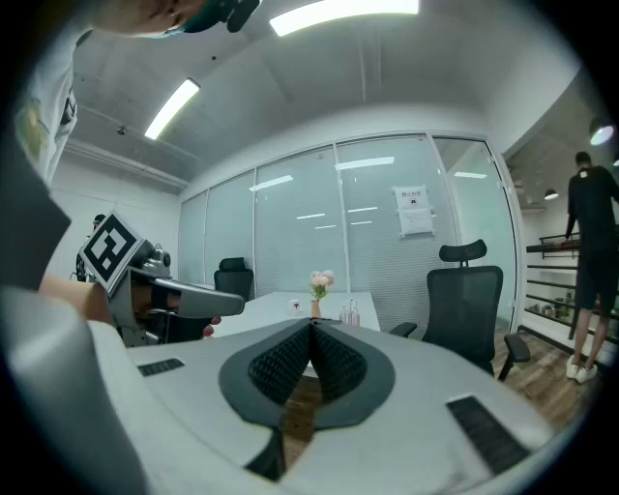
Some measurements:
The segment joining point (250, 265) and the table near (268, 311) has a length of 1.0 m.
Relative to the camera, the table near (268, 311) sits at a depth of 1.0 m.
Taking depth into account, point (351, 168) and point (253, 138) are 1.8 m apart.
